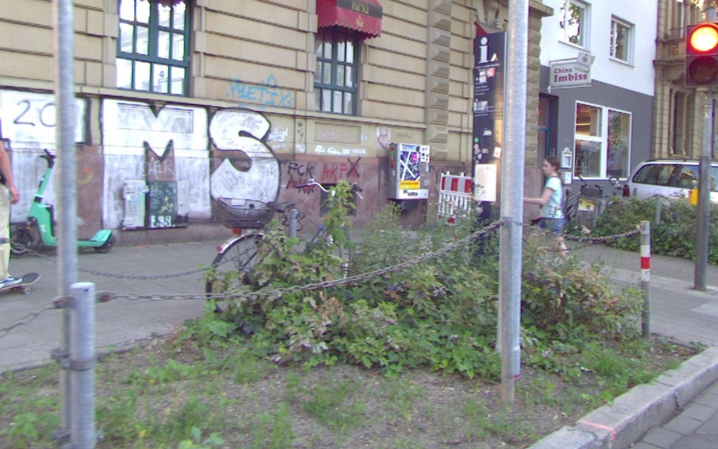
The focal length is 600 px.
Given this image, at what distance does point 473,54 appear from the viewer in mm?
6966

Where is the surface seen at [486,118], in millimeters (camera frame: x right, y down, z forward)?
(3062, -2463, 14555)

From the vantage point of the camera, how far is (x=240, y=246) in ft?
15.5

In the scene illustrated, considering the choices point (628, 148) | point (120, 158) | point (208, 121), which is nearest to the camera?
point (120, 158)

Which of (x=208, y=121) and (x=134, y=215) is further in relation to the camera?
(x=208, y=121)

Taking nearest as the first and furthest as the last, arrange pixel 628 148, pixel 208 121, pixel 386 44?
pixel 208 121 → pixel 386 44 → pixel 628 148

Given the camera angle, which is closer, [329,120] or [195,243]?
[195,243]

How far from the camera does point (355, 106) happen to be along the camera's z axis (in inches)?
434

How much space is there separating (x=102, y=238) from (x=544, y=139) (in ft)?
42.5

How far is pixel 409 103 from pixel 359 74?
1518 mm

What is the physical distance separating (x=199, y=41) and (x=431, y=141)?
5.55 m

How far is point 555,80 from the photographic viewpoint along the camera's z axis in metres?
16.0

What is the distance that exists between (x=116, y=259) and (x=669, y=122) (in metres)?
22.8

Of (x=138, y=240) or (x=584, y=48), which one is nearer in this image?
(x=138, y=240)

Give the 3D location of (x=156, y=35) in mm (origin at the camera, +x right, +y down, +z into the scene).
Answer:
(-2851, -2541, 8156)

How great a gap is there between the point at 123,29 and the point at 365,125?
15.8 feet

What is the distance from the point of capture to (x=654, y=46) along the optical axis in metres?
21.5

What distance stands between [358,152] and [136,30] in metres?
4.53

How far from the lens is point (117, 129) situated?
773 centimetres

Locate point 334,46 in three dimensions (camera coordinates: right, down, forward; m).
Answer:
(-0.45, -3.10, 10.69)

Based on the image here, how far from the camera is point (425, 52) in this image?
12.3 m

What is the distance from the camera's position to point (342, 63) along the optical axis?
10806mm

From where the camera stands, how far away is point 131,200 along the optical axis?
794 centimetres
